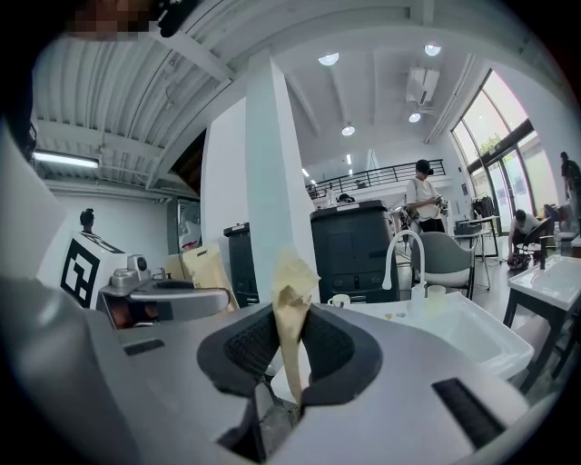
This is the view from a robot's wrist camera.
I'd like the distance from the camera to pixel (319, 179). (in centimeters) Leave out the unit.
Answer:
629.9
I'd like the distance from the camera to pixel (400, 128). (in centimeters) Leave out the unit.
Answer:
391.2
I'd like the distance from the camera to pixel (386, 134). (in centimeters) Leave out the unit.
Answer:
425.9
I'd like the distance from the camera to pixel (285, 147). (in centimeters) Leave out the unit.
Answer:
55.3
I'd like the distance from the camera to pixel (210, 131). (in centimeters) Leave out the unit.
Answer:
118.1
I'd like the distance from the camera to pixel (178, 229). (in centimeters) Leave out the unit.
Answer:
154.7
